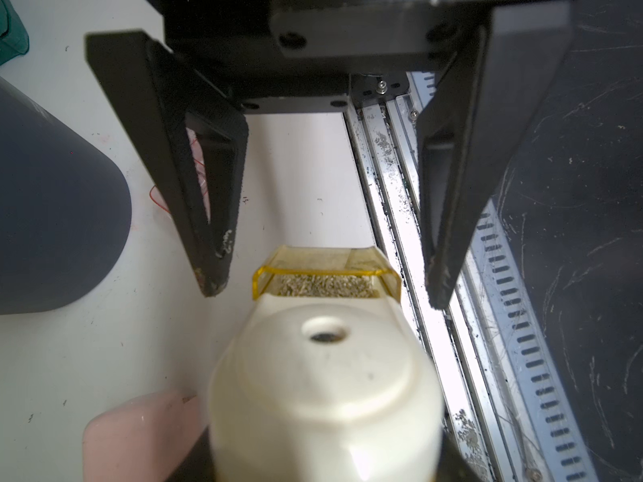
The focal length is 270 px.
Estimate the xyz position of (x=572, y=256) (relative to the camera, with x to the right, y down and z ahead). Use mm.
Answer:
(261, 15, 275)

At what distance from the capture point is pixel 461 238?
8.3 centimetres

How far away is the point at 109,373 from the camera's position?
283 mm

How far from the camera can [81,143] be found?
0.902ft

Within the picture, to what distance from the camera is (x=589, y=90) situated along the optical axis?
0.314m

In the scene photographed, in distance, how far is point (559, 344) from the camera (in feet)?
0.848

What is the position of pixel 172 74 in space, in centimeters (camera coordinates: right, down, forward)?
(-4.2, -4.4, 7.7)

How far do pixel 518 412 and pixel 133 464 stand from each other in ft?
1.065

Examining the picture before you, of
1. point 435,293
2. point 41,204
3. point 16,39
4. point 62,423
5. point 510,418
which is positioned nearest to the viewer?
point 435,293

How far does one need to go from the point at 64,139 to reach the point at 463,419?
1.450 ft

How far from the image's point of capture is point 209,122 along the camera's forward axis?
0.095 metres

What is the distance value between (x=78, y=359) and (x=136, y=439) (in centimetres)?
15.2

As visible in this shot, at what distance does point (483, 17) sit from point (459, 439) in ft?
0.996

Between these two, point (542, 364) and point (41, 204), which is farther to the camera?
point (542, 364)

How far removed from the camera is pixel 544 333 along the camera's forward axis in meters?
0.262

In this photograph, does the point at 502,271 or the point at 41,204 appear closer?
the point at 41,204

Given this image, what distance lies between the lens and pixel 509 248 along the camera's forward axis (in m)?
0.282

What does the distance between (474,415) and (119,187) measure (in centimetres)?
43.4

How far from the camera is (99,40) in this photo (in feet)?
0.225

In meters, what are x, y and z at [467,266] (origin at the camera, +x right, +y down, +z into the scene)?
(0.154, 0.025, 0.281)

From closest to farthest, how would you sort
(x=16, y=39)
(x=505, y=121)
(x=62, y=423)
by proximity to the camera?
(x=505, y=121) → (x=62, y=423) → (x=16, y=39)

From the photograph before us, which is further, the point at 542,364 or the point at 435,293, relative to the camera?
the point at 542,364

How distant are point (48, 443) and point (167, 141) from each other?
37.0cm
